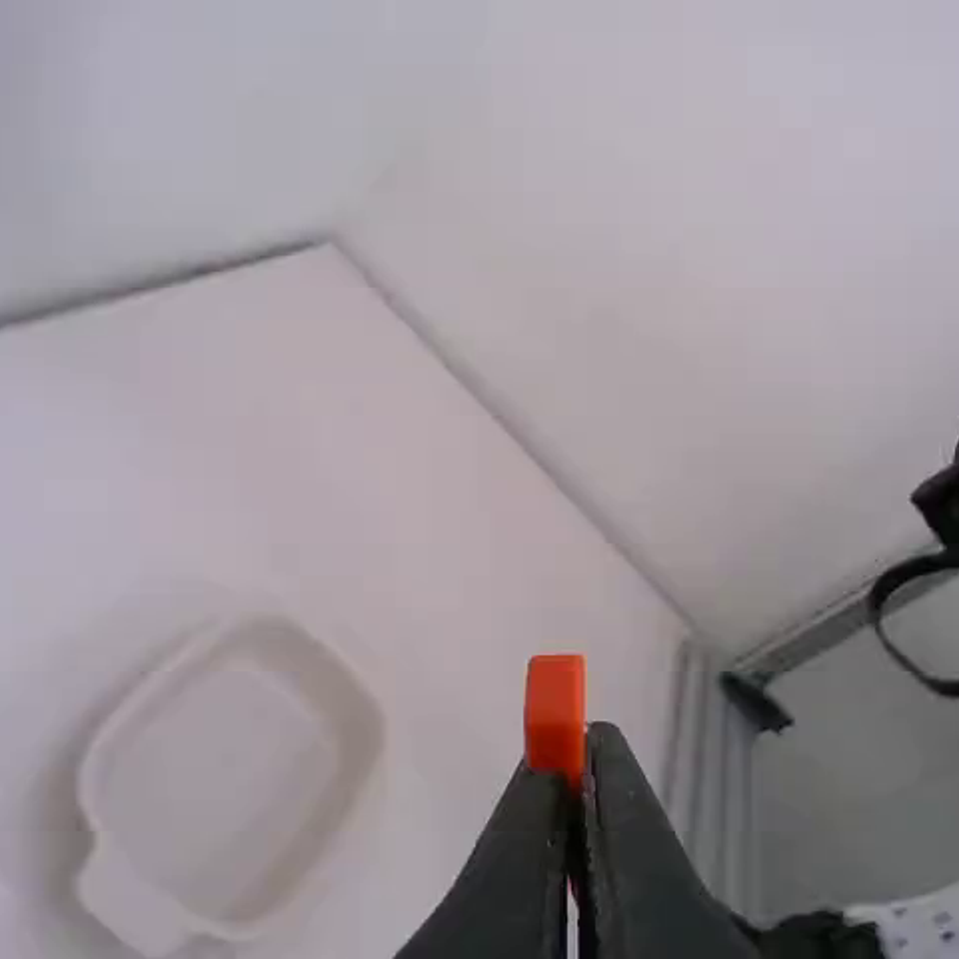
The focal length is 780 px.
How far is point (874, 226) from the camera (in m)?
0.811
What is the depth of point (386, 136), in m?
0.859
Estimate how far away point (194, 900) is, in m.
0.414
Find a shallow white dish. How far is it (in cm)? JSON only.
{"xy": [224, 774], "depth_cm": 46.7}
